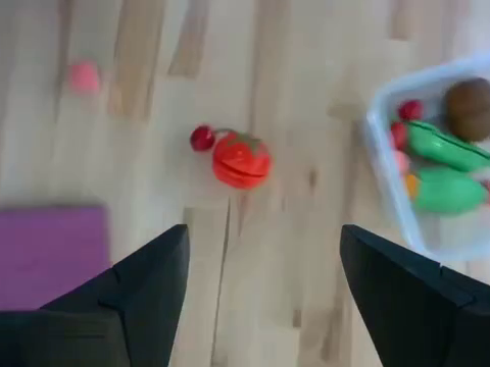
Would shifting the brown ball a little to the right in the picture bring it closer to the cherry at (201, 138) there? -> no
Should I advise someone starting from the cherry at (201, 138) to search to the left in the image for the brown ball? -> no
